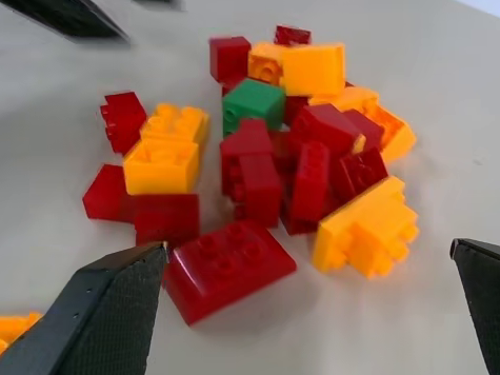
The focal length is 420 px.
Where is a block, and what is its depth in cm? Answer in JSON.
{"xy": [218, 269], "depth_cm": 18.6}
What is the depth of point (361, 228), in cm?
20.1
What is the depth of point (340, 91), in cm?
28.9
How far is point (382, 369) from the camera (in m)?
0.183
